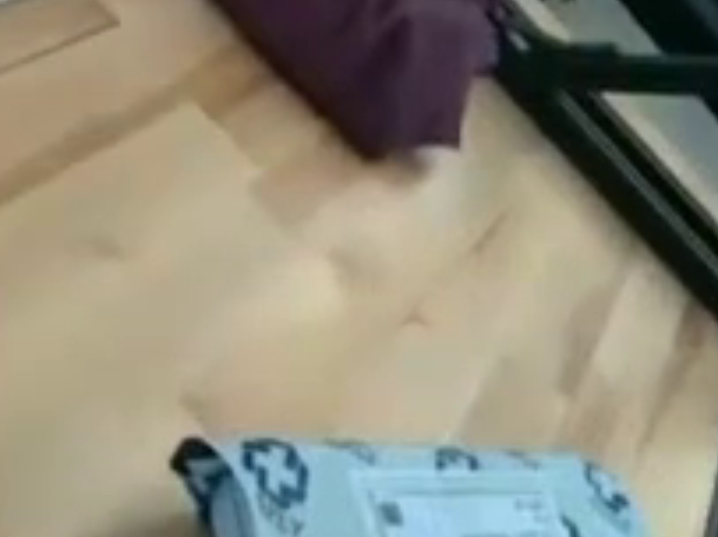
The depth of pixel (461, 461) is 36.9 centimetres.
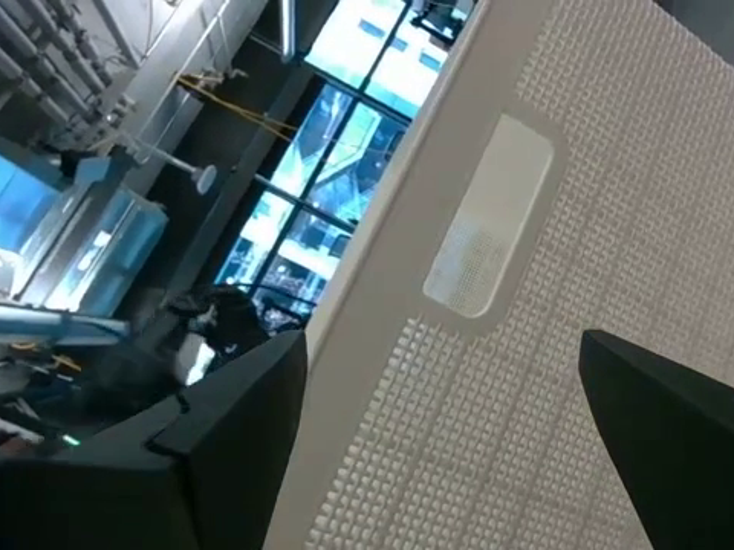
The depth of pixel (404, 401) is 17.5 centimetres.
